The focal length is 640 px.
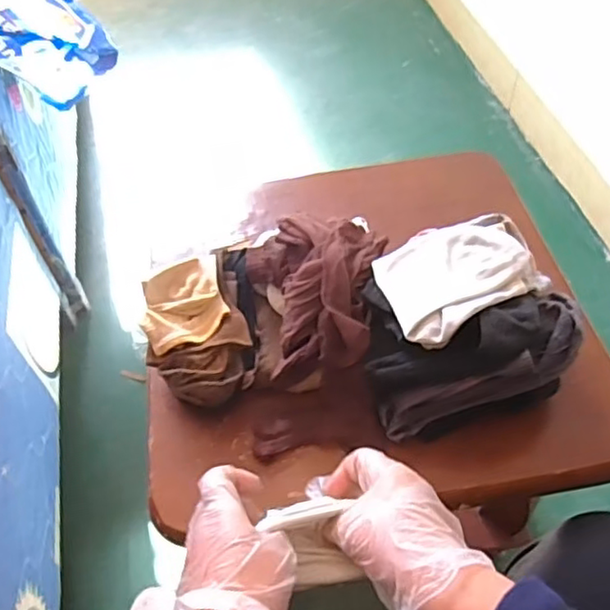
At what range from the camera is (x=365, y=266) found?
2.023ft

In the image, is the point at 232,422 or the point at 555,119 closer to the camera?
the point at 232,422

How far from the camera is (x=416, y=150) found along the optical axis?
1479 millimetres

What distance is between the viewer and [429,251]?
24.00 inches

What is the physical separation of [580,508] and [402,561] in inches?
26.33

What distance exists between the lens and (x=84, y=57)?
1.109 m

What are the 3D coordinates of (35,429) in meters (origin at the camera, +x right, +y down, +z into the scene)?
(-0.370, 0.170, 0.873)

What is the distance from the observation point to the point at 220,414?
24.64 inches

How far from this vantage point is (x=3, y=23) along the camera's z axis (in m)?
0.999

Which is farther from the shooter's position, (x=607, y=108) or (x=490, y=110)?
(x=490, y=110)

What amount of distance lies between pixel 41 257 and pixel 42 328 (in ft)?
0.503

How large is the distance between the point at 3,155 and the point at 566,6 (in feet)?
3.684

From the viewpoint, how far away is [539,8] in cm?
139.0

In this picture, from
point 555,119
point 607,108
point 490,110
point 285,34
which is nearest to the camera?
point 607,108

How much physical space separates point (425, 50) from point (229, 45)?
22.22 inches

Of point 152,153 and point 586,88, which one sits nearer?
point 586,88

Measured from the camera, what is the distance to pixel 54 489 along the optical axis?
0.898m

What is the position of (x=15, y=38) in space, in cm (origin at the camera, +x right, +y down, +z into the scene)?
(-45.6, -42.1, 100.5)

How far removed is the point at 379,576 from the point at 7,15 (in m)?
0.992

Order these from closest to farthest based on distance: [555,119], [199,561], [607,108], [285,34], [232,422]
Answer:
[199,561] < [232,422] < [607,108] < [555,119] < [285,34]

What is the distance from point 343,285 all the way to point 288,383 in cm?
11.4

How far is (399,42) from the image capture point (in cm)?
181.9

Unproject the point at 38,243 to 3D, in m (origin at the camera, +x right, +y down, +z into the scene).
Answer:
(-0.457, -0.106, 1.089)
